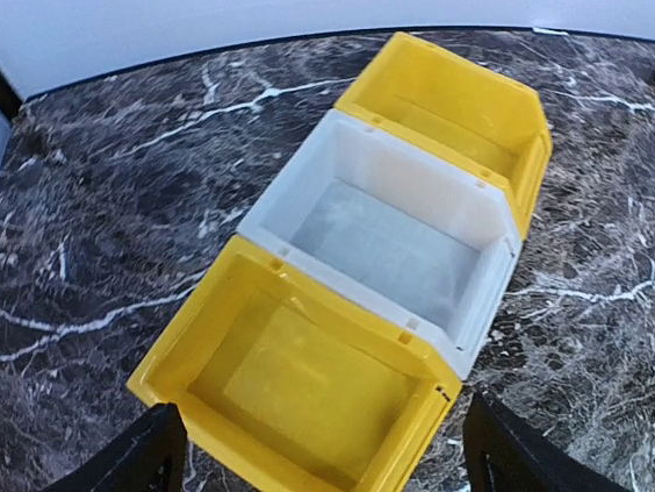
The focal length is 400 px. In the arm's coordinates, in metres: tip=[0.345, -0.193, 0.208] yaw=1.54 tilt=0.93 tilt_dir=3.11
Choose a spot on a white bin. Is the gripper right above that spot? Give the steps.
White bin: at (379, 219)
Going straight down, the gripper lands at: (324, 420)
Gap right in the picture ≈ 0.048 m
Gap up in the picture ≈ 0.163 m
Picture right, in the arm's axes = (cos(yaw), sin(yaw)) = (cos(1.54), sin(1.54)) = (0.031, 1.000)
Picture up, in the arm's axes = (-sin(yaw), cos(yaw)) = (-1.000, 0.031)
Move = gap right * picture right + gap up * picture up = 0.048 * (0.031, 1.000) + 0.163 * (-1.000, 0.031) = (-0.162, 0.053) m
New position = tip + move = (0.345, -0.193) + (-0.162, 0.053) = (0.183, -0.140) m
Distance to move = sqrt((-0.162)^2 + 0.053^2) = 0.170 m
Lined up (within 0.02 m)? 0.170 >= 0.02, so no
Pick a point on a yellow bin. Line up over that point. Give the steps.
Yellow bin: at (463, 113)
Going straight down, the gripper lands at: (324, 420)
Gap right in the picture ≈ 0.139 m
Gap up in the picture ≈ 0.262 m
Picture right, in the arm's axes = (cos(yaw), sin(yaw)) = (cos(1.54), sin(1.54)) = (0.031, 1.000)
Picture up, in the arm's axes = (-sin(yaw), cos(yaw)) = (-1.000, 0.031)
Move = gap right * picture right + gap up * picture up = 0.139 * (0.031, 1.000) + 0.262 * (-1.000, 0.031) = (-0.258, 0.147) m
New position = tip + move = (0.345, -0.193) + (-0.258, 0.147) = (0.087, -0.046) m
Distance to move = sqrt((-0.258)^2 + 0.147^2) = 0.297 m
Lined up before moving (within 0.02 m)? 0.297 >= 0.02, so no
